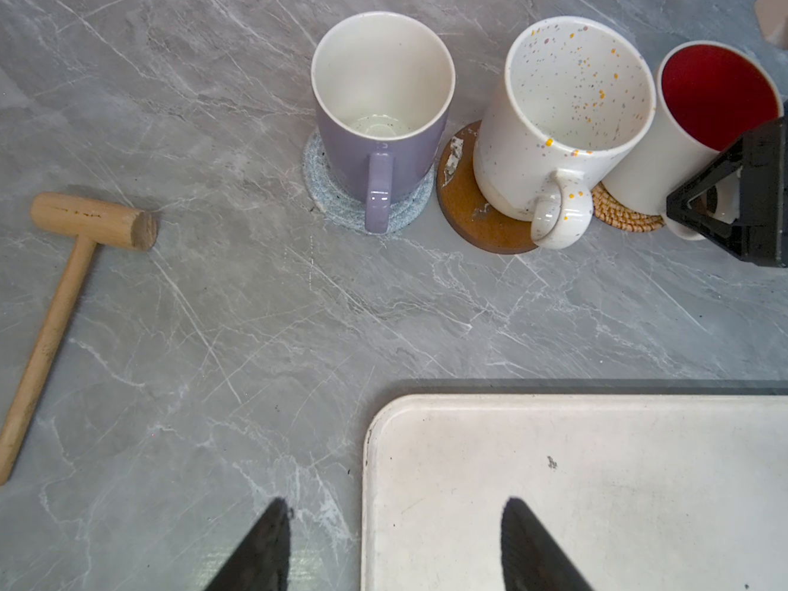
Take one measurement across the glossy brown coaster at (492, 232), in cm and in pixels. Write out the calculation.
Actual size ≈ 9.6 cm
Edges: (449, 142), (503, 254)
Size in pixels = √((503 - 449)² + (254 - 142)²) = 124 px
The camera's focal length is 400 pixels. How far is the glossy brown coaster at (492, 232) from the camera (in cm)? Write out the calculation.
Distance = focal length × actual size / size in pixels = 400 × 9.6 / 124 = 31.0 cm
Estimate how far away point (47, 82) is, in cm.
32.8
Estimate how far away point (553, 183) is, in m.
0.233
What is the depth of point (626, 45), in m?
0.239
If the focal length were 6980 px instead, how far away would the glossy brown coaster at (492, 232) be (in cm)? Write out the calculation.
Distance = focal length × actual size / size in pixels = 6980 × 9.6 / 124 = 540.4 cm
